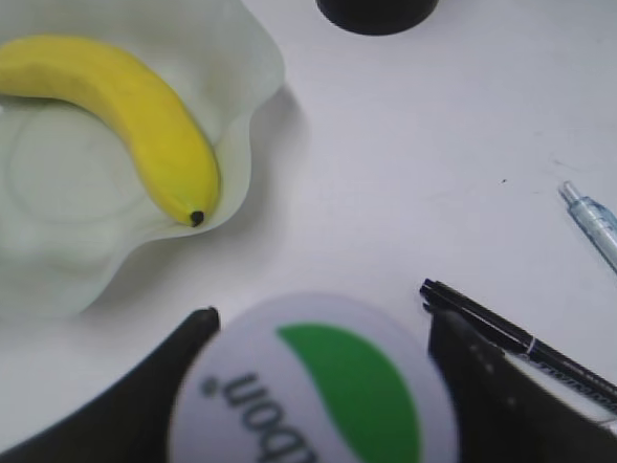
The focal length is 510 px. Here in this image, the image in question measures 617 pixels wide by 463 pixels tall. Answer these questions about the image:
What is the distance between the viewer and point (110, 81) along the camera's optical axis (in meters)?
0.25

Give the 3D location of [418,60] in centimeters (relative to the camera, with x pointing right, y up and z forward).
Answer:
(6.2, 9.7, 28.8)

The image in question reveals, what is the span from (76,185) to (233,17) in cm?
11.7

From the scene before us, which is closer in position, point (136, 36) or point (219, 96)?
point (219, 96)

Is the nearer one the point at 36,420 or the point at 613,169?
the point at 36,420

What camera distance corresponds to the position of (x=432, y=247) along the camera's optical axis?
245 mm

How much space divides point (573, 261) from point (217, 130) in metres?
0.18

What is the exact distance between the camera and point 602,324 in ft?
0.74

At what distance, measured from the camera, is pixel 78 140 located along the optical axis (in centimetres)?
27.7

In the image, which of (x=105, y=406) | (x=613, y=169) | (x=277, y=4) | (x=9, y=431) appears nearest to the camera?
(x=105, y=406)

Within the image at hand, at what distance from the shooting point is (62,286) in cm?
21.7

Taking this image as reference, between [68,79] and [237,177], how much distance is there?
0.11 meters

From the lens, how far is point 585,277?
9.26 inches

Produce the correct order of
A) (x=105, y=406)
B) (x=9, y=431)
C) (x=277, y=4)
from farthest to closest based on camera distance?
(x=277, y=4) > (x=9, y=431) > (x=105, y=406)

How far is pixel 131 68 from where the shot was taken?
0.25 metres

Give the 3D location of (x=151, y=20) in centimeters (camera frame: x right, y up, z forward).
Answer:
(-8.6, 11.6, 28.2)

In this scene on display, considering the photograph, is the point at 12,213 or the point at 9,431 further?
the point at 12,213

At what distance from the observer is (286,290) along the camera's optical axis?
24.2 cm

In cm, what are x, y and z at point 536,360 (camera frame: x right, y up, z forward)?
(9.5, -5.4, 21.8)

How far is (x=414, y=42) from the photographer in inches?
11.54

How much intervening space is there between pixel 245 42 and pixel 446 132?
0.369 ft

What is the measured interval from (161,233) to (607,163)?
0.21 m
